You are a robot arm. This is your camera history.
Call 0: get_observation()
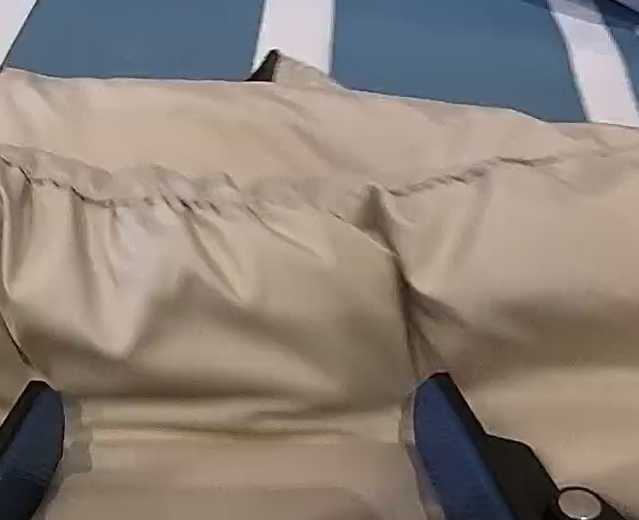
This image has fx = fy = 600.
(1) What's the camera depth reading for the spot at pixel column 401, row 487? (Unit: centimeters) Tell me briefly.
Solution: Depth: 10.9 cm.
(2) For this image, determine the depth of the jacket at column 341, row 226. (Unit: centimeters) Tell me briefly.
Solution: Approximately 11.4 cm.
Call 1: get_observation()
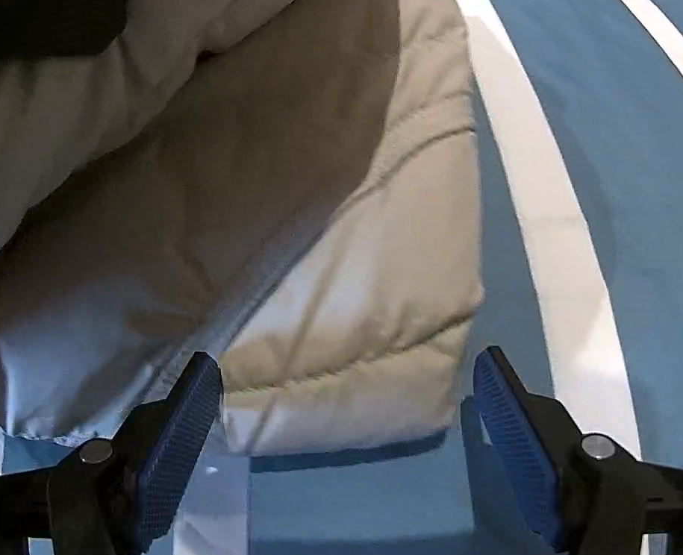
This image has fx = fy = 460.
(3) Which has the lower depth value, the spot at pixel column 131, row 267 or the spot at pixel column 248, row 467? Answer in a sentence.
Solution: The spot at pixel column 131, row 267 is nearer the lens.
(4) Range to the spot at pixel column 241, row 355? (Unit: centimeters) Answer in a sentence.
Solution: Its depth is about 11.4 cm.
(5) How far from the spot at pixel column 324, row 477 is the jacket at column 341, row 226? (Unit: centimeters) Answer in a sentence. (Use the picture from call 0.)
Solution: They're about 4.9 cm apart.
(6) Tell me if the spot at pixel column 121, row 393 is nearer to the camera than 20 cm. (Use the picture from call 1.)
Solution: Yep
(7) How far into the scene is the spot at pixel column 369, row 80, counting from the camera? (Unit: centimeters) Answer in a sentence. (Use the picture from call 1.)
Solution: It's about 12.7 cm away.
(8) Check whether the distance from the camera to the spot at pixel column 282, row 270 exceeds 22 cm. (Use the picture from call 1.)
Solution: Nope
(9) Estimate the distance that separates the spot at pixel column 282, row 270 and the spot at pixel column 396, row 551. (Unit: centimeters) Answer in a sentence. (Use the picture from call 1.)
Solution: My estimate is 9.1 cm.
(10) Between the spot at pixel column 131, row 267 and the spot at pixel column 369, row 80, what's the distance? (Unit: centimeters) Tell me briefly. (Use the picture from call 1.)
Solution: About 8.7 cm, straight-line.
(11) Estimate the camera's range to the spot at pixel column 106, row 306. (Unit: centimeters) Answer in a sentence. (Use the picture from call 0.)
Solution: The camera is 10.4 cm from the spot at pixel column 106, row 306.
